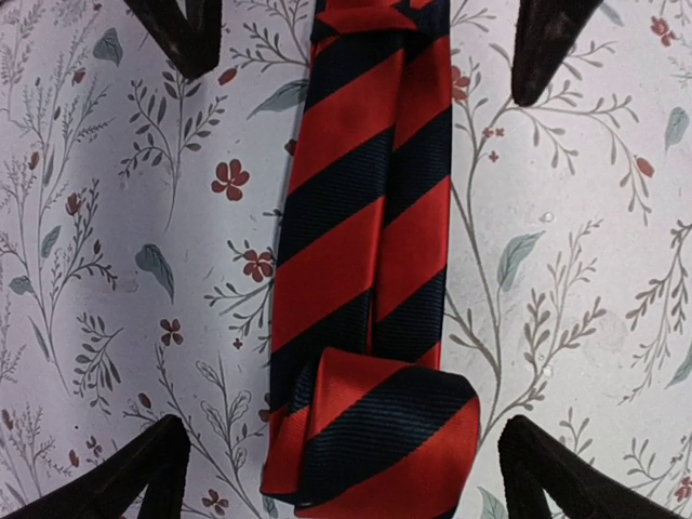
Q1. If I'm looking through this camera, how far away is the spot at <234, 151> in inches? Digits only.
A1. 5.5

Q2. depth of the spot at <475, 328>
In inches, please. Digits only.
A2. 5.0

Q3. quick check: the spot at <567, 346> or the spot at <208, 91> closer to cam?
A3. spot at <567, 346>

